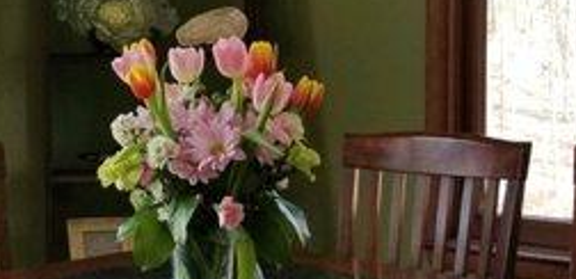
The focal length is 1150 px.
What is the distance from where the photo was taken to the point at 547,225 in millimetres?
2833

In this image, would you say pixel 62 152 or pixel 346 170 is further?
pixel 62 152

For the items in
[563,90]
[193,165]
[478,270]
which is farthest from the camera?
[563,90]

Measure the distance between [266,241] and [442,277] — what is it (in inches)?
24.4

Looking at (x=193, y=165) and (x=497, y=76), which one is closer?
(x=193, y=165)

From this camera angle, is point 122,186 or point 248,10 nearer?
point 122,186

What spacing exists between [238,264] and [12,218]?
2.07m

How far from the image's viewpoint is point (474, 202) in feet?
6.74

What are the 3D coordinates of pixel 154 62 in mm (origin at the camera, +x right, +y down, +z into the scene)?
(-151, -86, 1287)

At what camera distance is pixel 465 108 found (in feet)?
9.76

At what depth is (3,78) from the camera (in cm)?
313

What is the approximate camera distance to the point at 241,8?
3.36 meters

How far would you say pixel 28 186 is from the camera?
3.23 metres

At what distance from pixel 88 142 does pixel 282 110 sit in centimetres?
216

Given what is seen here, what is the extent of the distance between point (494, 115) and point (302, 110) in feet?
5.56

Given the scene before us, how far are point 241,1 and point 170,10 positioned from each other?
0.88 feet

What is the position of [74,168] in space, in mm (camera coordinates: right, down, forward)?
(-611, 83, 3254)

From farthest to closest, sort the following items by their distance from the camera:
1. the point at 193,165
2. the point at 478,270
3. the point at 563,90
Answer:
the point at 563,90 → the point at 478,270 → the point at 193,165

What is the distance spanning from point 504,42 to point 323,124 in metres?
0.56

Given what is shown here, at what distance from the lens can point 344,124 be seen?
125 inches

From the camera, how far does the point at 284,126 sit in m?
1.30

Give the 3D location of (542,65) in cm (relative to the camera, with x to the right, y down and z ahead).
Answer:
(62, -18, 287)

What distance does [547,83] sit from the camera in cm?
287
